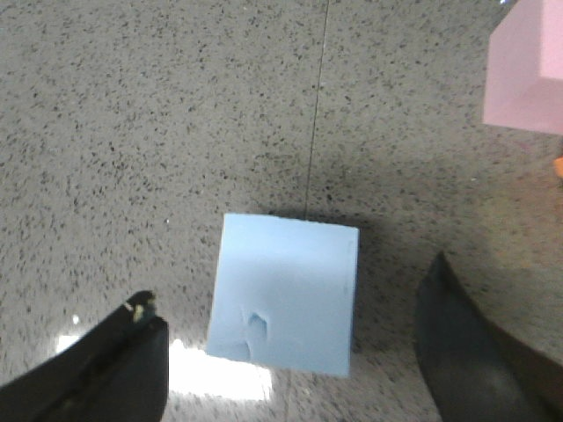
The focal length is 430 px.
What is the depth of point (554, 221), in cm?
24.8
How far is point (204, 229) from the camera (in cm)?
25.0
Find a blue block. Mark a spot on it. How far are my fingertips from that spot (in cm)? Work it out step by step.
Where the fingertips would meet: pixel (289, 319), depth ≈ 11.7 cm
Blue block: pixel (282, 311), depth ≈ 18.2 cm
Forward = object depth − fingertip depth = 18.2 − 11.7 = 6.5 cm
Right of the fingertips ≈ -0.1 cm
Down from the fingertips ≈ 1.5 cm
Total distance = √(forward² + right² + down²) = √(6.5² + (-0.1)² + 1.5²) = 6.7 cm
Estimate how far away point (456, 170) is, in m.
0.26
